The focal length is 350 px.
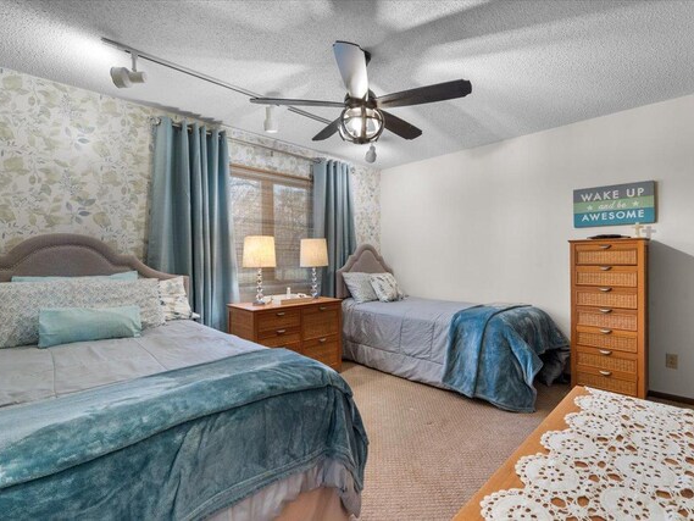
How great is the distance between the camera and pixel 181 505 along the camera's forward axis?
99 cm

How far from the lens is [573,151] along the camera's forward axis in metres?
3.28

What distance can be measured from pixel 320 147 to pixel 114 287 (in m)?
2.58

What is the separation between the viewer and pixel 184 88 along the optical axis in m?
2.66

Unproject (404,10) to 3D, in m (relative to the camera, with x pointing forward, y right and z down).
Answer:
(1.78, 0.30, -1.29)

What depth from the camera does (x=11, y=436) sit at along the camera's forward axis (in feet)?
2.97

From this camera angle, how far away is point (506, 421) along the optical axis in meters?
2.52

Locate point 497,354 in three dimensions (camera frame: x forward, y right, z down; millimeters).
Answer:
(2731, 1204, 751)

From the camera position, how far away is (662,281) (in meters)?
2.83

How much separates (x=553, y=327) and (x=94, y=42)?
13.7 ft

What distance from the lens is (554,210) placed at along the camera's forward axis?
3412 mm

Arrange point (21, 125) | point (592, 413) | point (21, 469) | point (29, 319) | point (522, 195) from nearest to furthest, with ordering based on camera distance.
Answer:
point (21, 469)
point (592, 413)
point (29, 319)
point (21, 125)
point (522, 195)

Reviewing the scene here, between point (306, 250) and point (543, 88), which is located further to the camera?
point (306, 250)

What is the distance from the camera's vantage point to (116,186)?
2860 millimetres

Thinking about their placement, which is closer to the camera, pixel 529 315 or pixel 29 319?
pixel 29 319

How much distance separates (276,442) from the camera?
1235 mm

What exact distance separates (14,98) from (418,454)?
3549mm

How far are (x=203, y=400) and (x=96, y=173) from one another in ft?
8.17

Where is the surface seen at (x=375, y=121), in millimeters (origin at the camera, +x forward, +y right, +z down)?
(2071, 171, -830)

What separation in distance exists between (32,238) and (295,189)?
235cm

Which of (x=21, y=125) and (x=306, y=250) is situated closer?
(x=21, y=125)

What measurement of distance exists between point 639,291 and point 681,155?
3.98ft

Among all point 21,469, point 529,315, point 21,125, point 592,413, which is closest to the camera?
point 21,469
